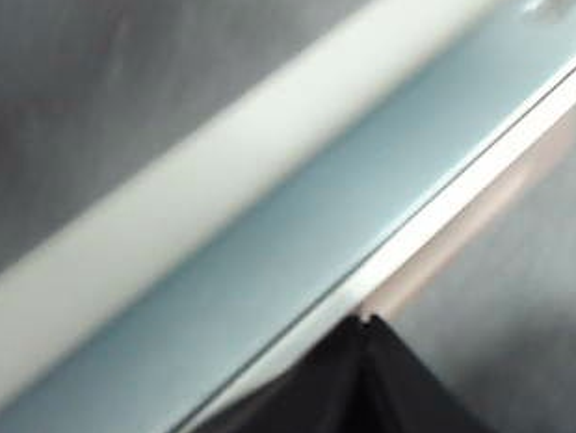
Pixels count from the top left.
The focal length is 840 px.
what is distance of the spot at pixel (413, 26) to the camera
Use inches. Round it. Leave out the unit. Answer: 7
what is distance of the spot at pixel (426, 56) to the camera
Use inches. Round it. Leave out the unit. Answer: 6
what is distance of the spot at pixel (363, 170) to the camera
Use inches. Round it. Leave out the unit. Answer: 5
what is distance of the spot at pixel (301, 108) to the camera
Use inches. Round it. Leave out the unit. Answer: 6
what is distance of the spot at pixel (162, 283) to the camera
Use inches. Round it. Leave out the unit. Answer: 5
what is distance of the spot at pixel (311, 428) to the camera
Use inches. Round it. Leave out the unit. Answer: 4
